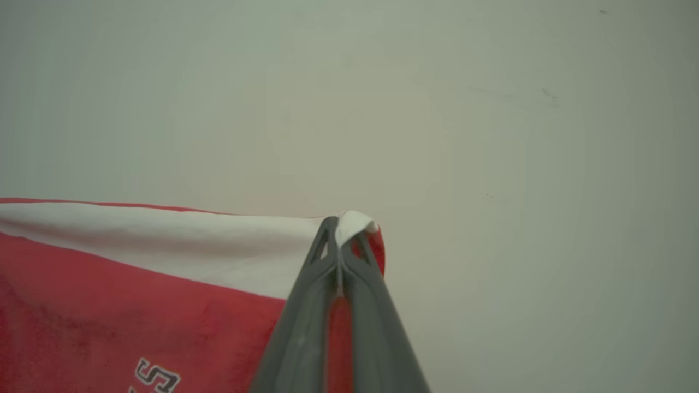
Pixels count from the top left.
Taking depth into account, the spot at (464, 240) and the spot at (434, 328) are 7 cm apart.
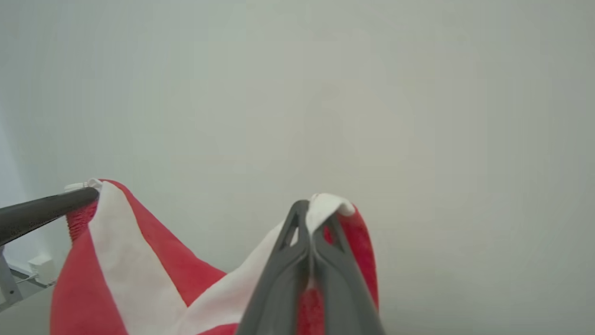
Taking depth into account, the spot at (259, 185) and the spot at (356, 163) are 21 cm apart.
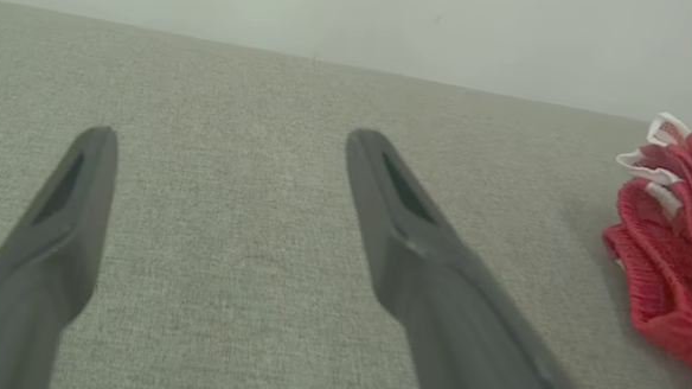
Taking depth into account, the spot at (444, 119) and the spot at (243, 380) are 26 cm apart.
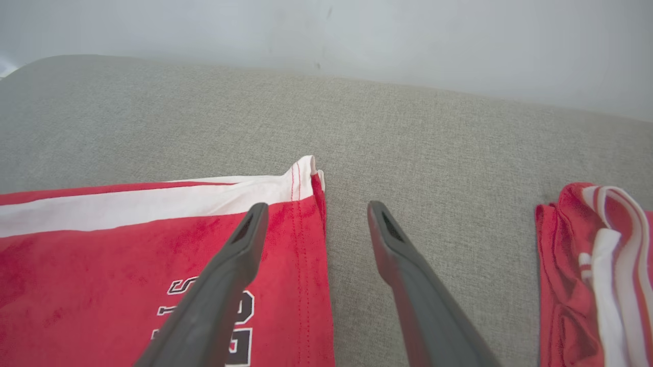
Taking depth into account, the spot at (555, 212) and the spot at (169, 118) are 35 cm apart.
